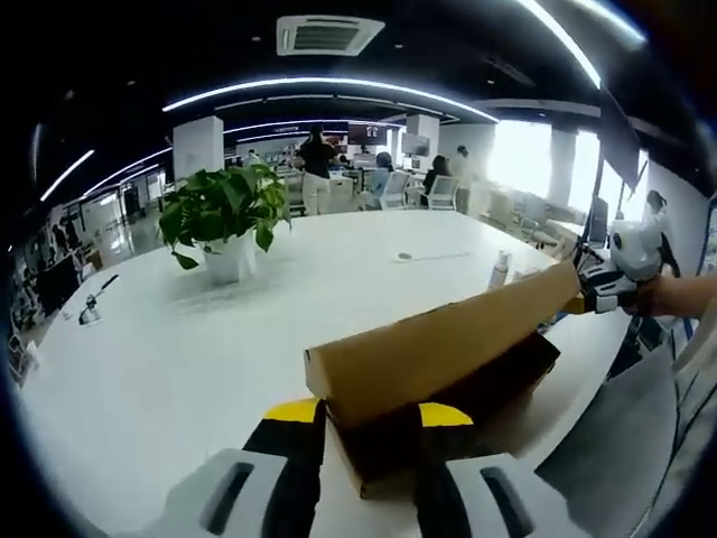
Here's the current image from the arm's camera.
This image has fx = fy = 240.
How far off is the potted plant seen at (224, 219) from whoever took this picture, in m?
0.413 metres
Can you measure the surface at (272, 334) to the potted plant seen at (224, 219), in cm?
26.6 centimetres
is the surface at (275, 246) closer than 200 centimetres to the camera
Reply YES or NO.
YES
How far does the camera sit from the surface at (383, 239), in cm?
81.3 centimetres
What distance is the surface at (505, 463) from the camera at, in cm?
4.9 centimetres
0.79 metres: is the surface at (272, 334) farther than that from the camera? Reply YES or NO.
NO
